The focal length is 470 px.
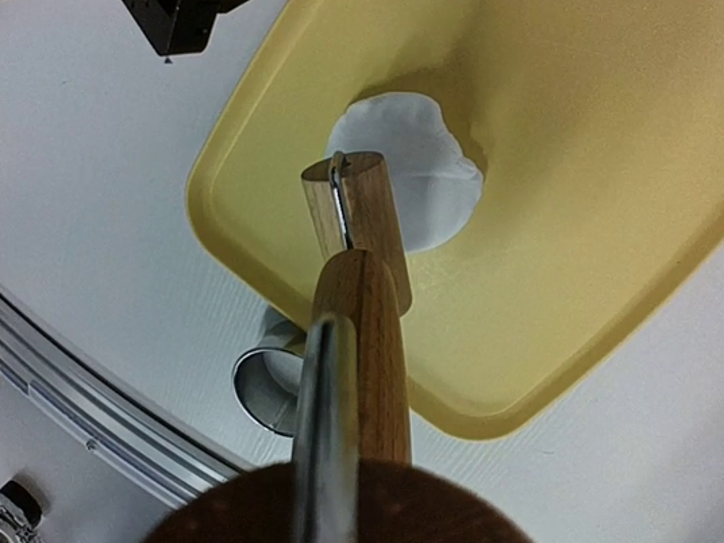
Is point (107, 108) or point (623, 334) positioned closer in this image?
point (623, 334)

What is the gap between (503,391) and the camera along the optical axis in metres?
0.240

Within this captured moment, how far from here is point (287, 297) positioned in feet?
0.808

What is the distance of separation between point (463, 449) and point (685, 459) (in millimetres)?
148

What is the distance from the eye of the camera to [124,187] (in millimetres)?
257

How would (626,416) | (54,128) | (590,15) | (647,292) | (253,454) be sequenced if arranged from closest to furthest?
(590,15) < (647,292) < (626,416) < (54,128) < (253,454)

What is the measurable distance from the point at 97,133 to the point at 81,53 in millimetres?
53

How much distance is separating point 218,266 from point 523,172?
0.172 m

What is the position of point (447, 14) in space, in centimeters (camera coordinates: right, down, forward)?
(3.8, -11.0, 17.7)

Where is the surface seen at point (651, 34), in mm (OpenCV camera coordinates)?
(126, -101, 157)

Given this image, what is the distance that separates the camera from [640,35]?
6.23 inches

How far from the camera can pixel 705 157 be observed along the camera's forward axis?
0.554ft

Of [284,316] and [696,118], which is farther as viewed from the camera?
[284,316]

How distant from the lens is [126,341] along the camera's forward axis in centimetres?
30.8

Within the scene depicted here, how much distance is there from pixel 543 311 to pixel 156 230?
0.223 m

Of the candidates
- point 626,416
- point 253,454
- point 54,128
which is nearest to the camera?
point 626,416

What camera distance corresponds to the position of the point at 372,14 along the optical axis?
7.29 inches

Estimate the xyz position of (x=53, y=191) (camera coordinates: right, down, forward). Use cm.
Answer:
(-21.6, -5.6, 27.4)

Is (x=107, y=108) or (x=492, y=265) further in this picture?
(x=107, y=108)

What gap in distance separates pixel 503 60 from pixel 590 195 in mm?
71

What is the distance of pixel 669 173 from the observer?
17.7 centimetres

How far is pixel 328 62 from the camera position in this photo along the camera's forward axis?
199 mm

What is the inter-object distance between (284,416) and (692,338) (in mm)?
234
